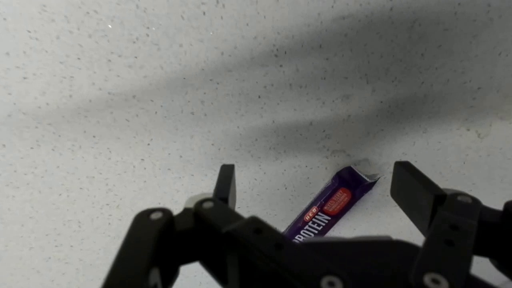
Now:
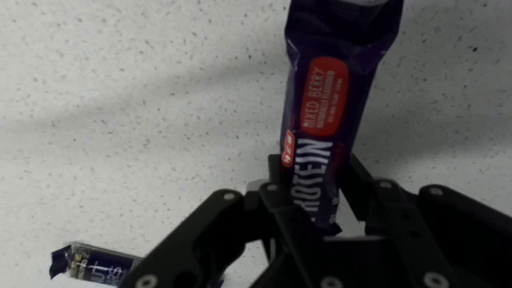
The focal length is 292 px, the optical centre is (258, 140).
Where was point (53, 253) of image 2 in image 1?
out of view
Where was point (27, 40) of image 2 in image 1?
[160, 185]
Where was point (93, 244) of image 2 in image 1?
out of view
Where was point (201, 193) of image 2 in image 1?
hidden
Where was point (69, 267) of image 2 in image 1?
out of view
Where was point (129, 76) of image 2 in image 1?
hidden
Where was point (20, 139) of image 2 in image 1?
hidden
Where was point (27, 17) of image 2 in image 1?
[163, 175]
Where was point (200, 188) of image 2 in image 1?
hidden
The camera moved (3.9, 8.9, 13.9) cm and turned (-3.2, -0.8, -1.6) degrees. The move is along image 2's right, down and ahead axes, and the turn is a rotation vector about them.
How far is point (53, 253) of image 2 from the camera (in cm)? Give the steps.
In image 1: out of view, so can't triangulate
Depth ≈ 26.5 cm
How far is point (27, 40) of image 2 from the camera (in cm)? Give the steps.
In image 1: (160, 185)
Lens distortion: small
With the camera's turn undone = (160, 185) rotated by (3.2, 0.8, 1.6) degrees = (164, 166)
Shift in x = 164 - 27 = 137 px
Pixels from centre = 164 - 258 = -94 px
Depth = (focal length × move right - pixels from centre × move ahead) / shift = (292 × 3.9 - (-94) × 13.9) / 137 = (1138.8 - (-1306.6)) / 137 = 2445.4 / 137 = 17.8 cm
